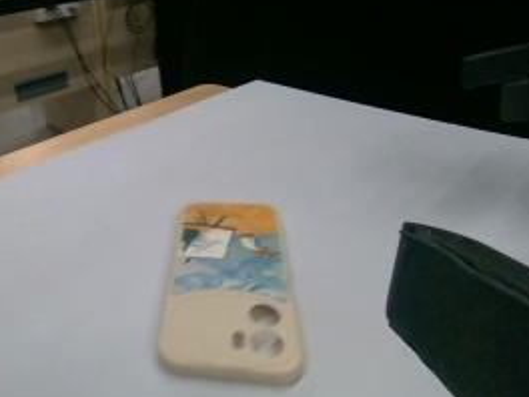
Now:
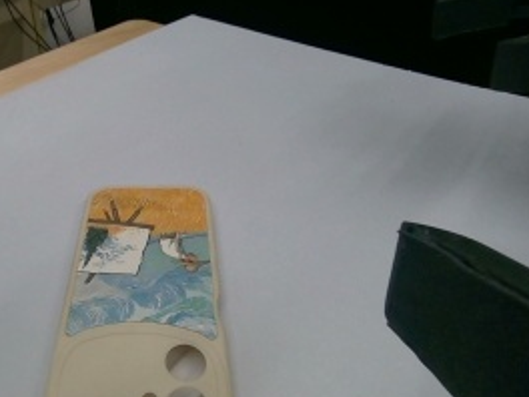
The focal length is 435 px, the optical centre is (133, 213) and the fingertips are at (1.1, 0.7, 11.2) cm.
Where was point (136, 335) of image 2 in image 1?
[225, 297]
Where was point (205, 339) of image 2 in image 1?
[279, 302]
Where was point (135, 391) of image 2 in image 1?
[227, 330]
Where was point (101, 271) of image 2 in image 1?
[196, 256]
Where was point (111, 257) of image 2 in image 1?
[203, 247]
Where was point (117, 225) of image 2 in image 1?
[206, 227]
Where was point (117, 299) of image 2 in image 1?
[210, 274]
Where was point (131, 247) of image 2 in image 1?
[218, 241]
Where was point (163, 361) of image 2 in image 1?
[247, 314]
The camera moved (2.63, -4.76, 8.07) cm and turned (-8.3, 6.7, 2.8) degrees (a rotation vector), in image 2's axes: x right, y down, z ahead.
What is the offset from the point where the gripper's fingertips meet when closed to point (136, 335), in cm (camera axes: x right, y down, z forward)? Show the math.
Match in image 1: (225, 297)
Lens distortion: small
With the camera's turn undone = (225, 297) rotated by (8.3, -6.7, -2.8) degrees = (174, 229)
Shift in y = 229 - 335 = -106 px
Pixels from centre = 229 - 213 = 16 px
Depth = (focal length · move down - pixels from centre · move ahead) / shift = (435 · (-4.76) - 16 · 8.07) / (-106) = (-2070.6 - 129.12) / (-106) = -2199.72 / (-106) = 20.8 cm
Right of the camera = (x - centre x) · depth / focal length = (136 - 133) · 20.8 / 435 = 0.1 cm
Down from the camera = (y - centre y) · depth / focal length = (335 - 213) · 20.8 / 435 = 5.8 cm
Offset = (right, down, depth) - fingertips = (0.1, 5.8, 20.8) - (1.1, 0.7, 11.2) = (-1.0, 5.1, 9.6) cm
Between the fingers? no
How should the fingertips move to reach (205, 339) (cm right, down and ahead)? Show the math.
Match in image 1: (279, 302)
Lens distortion: small
With the camera's turn undone = (279, 302) rotated by (8.3, -6.7, -2.8) degrees = (225, 230)
Shift in y = 230 - 339 = -109 px
Pixels from centre = 230 - 213 = 17 px
Depth = (focal length · move down - pixels from centre · move ahead) / shift = (435 · (-4.76) - 17 · 8.07) / (-109) = (-2070.6 - 137.19) / (-109) = -2207.79 / (-109) = 20.3 cm
Right of the camera = (x - centre x) · depth / focal length = (205 - 133) · 20.3 / 435 = 3.4 cm
Down from the camera = (y - centre y) · depth / focal length = (339 - 213) · 20.3 / 435 = 5.9 cm
Offset = (right, down, depth) - fingertips = (3.4, 5.9, 20.3) - (1.1, 0.7, 11.2) = (2.3, 5.2, 9.1) cm
Between the fingers? no
